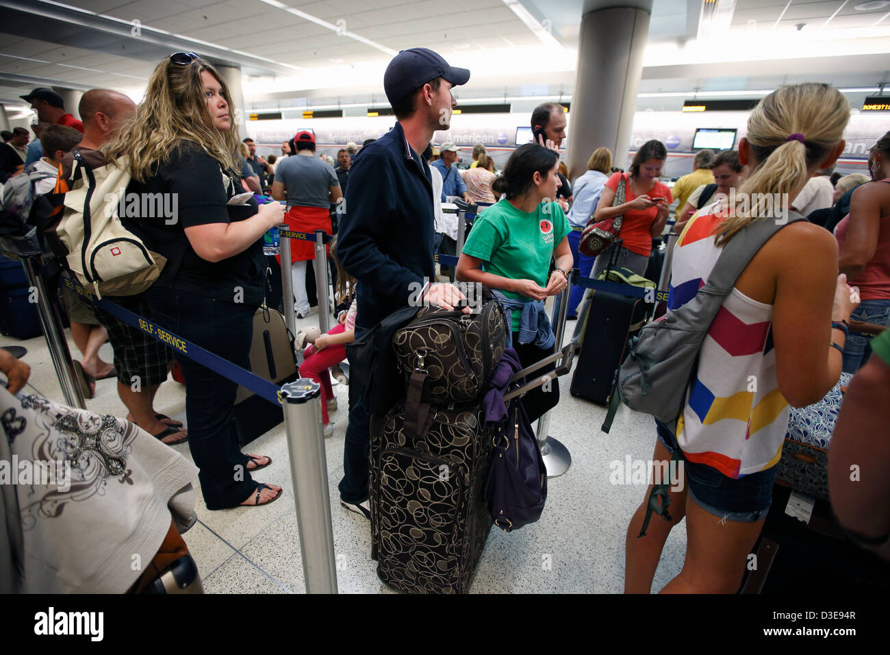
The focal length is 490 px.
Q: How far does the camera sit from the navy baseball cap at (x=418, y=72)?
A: 4.6 ft
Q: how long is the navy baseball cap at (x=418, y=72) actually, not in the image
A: 0.8 ft
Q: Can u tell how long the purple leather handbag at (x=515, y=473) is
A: 1.3 ft
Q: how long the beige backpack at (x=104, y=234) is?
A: 1.5 ft
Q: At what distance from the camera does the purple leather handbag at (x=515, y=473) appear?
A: 4.7 ft
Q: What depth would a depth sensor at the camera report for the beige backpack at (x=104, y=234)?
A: 4.9 ft
